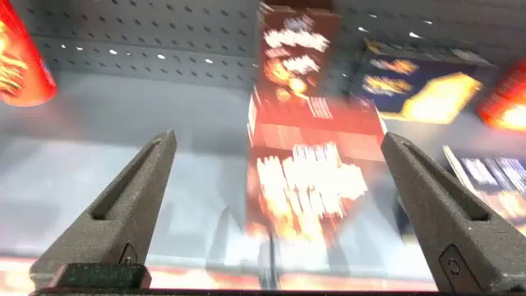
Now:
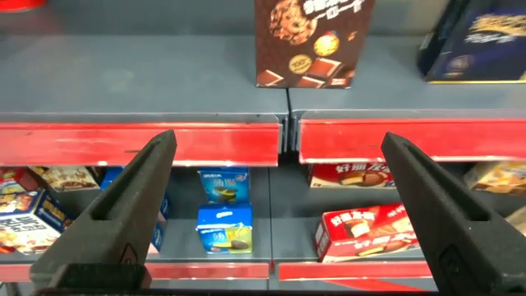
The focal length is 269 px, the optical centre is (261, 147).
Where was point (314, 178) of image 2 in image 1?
hidden
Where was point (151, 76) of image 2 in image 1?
hidden
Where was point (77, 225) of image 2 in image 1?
on the gripper
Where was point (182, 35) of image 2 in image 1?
[181, 151]
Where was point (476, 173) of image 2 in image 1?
hidden
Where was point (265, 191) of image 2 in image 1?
hidden
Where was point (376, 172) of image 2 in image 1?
hidden
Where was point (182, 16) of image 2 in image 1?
[183, 123]
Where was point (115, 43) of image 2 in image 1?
[117, 157]
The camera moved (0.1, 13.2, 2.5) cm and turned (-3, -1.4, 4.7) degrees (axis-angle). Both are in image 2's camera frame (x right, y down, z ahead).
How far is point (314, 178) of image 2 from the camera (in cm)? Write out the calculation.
Same point in image 1: hidden, so can't triangulate
Depth ≈ 65.6 cm
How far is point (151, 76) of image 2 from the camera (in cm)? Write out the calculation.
Same point in image 1: hidden, so can't triangulate
Depth ≈ 27.6 cm
